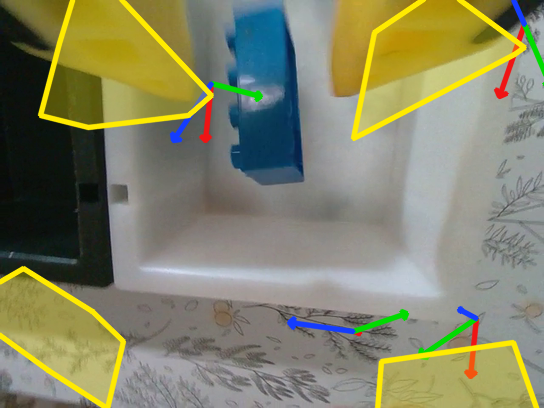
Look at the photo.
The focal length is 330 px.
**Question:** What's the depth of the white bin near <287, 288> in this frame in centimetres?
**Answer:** ~11.2 centimetres.

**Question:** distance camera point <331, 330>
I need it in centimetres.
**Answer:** ~19.7 centimetres.

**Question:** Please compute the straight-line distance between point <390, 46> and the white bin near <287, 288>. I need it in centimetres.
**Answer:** ~7.8 centimetres.

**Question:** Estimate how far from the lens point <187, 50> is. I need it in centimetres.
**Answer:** ~8.8 centimetres.

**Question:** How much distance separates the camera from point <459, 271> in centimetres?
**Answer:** ~10.2 centimetres.

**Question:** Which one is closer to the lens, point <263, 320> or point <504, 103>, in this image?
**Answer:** Point <504, 103>.

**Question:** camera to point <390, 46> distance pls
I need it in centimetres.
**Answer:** ~6.7 centimetres.

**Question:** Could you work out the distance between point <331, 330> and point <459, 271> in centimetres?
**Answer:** ~11.1 centimetres.

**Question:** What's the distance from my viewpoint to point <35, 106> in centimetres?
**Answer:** ~18.5 centimetres.

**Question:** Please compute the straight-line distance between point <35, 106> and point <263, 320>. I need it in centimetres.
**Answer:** ~18.0 centimetres.

